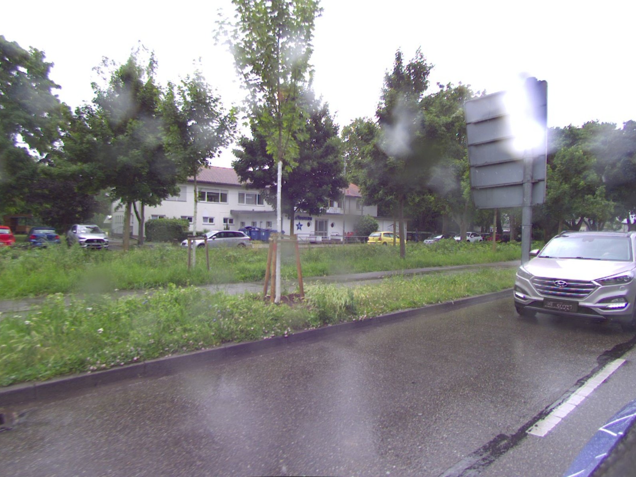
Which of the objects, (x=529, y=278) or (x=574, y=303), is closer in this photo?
(x=574, y=303)

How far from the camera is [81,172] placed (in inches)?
612

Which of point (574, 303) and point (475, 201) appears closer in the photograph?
point (574, 303)

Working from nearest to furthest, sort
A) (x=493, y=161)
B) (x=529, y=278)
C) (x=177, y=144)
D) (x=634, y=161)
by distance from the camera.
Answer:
1. (x=529, y=278)
2. (x=177, y=144)
3. (x=493, y=161)
4. (x=634, y=161)

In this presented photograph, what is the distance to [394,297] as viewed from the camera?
7.99 m

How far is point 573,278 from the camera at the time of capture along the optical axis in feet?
22.5

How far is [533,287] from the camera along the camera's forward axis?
23.8 feet

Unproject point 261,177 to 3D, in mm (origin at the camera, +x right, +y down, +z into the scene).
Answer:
(-3100, -3184, 21327)

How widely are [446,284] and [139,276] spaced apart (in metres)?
7.71

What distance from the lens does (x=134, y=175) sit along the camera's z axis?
1806 centimetres

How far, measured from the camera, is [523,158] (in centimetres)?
1497

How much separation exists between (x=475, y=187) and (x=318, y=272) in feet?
26.0

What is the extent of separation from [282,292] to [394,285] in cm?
310

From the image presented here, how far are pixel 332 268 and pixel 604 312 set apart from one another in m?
8.63

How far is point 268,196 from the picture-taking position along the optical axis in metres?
24.0

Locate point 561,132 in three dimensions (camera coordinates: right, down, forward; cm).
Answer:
(2806, -1184, 4732)

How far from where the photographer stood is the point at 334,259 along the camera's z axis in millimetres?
15691

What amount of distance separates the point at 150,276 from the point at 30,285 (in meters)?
2.59

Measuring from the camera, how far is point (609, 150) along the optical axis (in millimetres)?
42667

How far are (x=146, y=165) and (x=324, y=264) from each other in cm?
842

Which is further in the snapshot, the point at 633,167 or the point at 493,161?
the point at 633,167

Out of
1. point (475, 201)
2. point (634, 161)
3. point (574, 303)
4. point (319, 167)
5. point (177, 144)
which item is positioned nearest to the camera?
point (574, 303)

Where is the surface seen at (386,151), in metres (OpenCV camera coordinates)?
(2.59, -3.21, 15.30)
